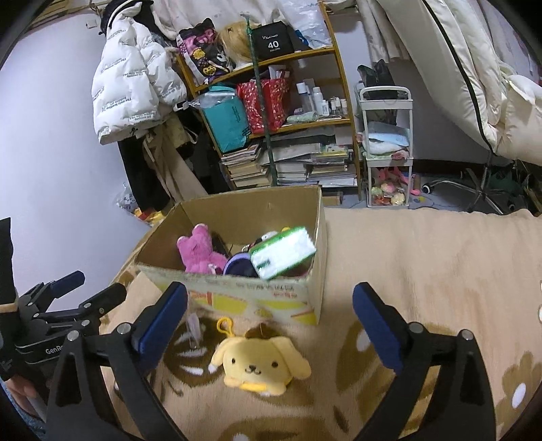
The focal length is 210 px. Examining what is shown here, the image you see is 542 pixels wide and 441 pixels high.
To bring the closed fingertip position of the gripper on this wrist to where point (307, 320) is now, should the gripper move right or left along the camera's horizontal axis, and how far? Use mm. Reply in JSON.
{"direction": "right", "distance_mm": 43}

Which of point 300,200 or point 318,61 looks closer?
point 300,200

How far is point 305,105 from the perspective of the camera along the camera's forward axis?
857 millimetres

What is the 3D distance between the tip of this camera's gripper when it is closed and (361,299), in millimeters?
58

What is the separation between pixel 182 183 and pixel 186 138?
0.253 m

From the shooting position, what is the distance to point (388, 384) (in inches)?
5.92

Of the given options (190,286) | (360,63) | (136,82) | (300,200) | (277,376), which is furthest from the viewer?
(360,63)

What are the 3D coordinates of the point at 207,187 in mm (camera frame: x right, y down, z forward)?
(-387, -235, 1239)

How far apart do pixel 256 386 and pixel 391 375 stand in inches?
5.94

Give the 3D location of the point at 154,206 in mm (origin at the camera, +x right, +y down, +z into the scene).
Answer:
(-647, -103, 1040)

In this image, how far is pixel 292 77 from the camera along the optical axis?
82.5cm

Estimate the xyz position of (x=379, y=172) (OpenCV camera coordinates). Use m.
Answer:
(0.540, -0.258, 0.910)

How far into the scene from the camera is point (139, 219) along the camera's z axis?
1.178 metres

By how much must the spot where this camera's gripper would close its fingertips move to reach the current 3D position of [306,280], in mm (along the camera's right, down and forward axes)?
(30, 10, 42)

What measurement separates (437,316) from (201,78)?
1130 millimetres

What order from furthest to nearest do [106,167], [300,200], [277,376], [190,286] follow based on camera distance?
[106,167], [300,200], [190,286], [277,376]

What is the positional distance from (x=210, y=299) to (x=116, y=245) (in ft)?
3.902

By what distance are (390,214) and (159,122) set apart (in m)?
1.070

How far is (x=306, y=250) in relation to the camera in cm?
17.6

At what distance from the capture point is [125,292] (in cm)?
15.5

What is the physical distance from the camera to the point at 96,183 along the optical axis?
882 mm

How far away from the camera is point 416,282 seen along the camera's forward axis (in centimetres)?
22.7

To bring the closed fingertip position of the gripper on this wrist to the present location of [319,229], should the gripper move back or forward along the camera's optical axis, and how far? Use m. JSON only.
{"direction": "forward", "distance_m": 0.086}

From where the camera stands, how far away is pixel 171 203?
111.3cm

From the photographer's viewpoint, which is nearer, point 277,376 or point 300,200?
point 277,376

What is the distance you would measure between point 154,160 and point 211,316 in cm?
95.4

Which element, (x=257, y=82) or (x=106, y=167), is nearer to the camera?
(x=257, y=82)
